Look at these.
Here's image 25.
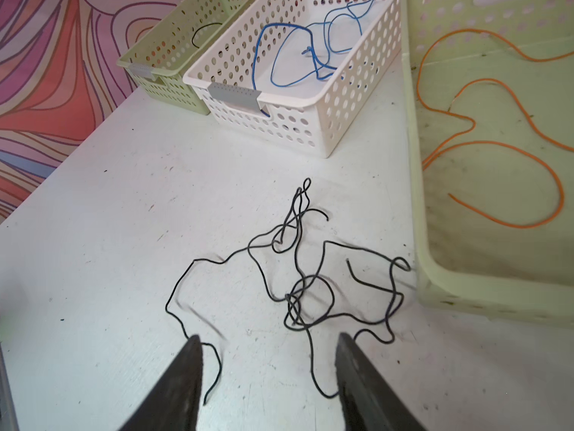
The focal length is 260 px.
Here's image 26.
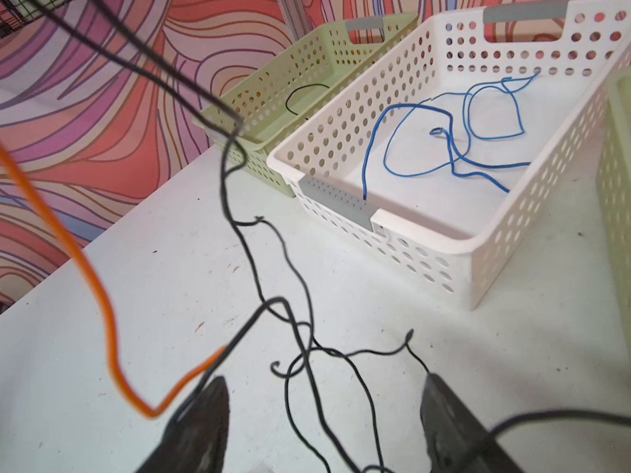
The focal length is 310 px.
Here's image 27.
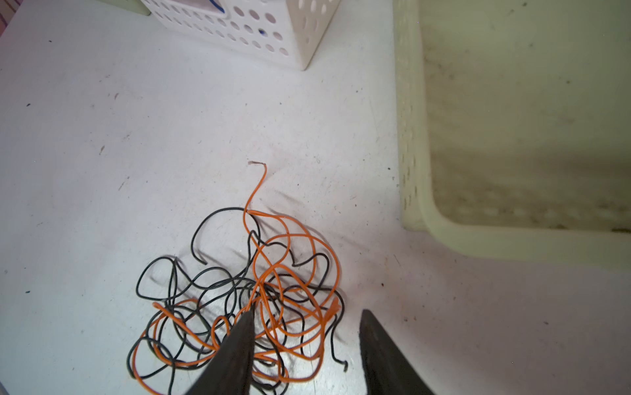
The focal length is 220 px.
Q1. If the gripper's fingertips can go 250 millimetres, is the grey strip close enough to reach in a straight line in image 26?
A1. yes

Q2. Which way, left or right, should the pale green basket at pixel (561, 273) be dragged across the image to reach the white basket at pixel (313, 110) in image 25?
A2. left

